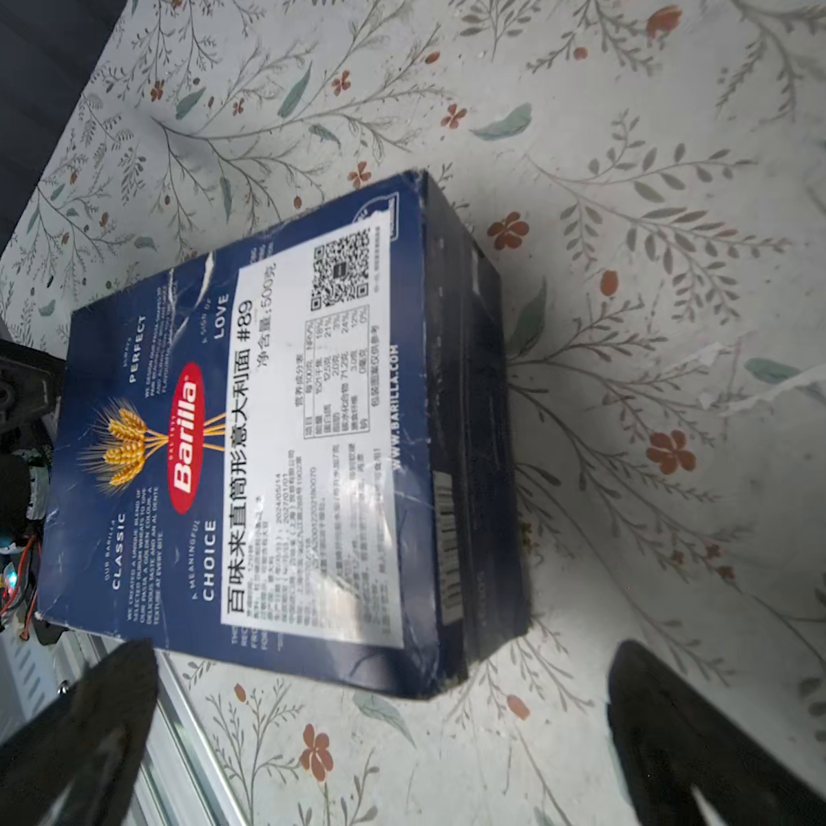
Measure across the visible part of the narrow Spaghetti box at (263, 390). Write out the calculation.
Actual size ≈ 13.7 cm
Opposite edges: (250, 237), (288, 673)
Apparent size = √((288 - 250)² + (673 - 237)²) = 438 px
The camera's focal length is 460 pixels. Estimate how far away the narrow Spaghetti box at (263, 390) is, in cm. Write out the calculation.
Depth = focal length · actual size / apparent size = 460 · 13.7 / 438 = 14.4 cm
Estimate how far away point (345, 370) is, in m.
0.135
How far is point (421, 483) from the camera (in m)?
0.119
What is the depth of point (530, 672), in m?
0.167
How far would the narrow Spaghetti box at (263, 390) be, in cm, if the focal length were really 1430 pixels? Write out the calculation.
Depth = focal length · actual size / apparent size = 1430 · 13.7 / 438 = 44.7 cm
